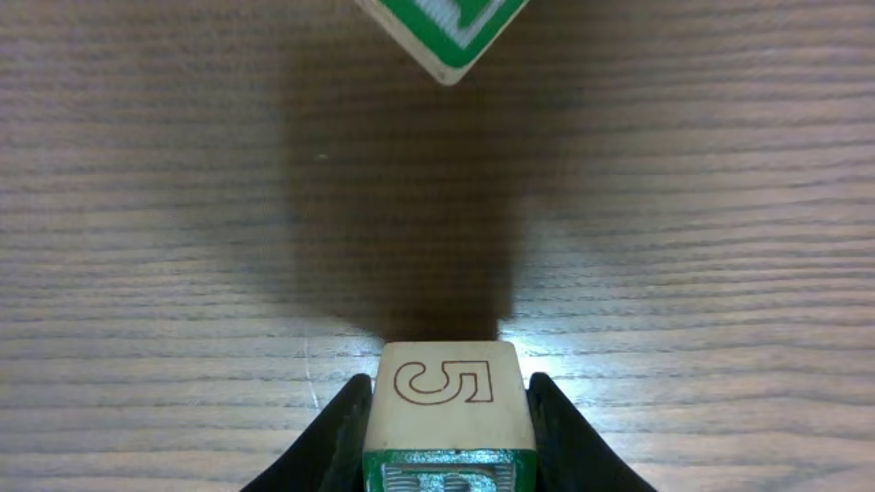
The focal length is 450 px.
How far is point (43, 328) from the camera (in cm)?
11.0
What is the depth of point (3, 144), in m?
0.097
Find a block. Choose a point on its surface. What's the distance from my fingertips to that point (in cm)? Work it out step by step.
Where the fingertips would meet: pixel (436, 403), depth ≈ 9.5 cm
Block: pixel (451, 435), depth ≈ 7.4 cm
Forward = object depth − fingertip depth = 7.4 − 9.5 = -2.1 cm
Right of the fingertips ≈ 0.3 cm
Down from the fingertips ≈ -0.2 cm
Total distance = √(forward² + right² + down²) = √((-2.1)² + 0.3² + (-0.2)²) = 2.1 cm
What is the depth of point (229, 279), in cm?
10.7
